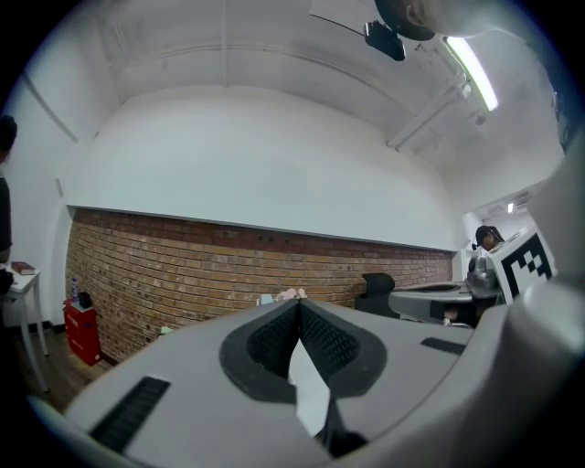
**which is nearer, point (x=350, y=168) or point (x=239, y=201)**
Point (x=239, y=201)

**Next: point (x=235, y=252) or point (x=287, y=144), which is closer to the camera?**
Point (x=235, y=252)

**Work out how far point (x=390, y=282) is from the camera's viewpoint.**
93.7 cm

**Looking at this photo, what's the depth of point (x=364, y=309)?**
79.8 cm

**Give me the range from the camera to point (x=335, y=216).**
97.9 cm

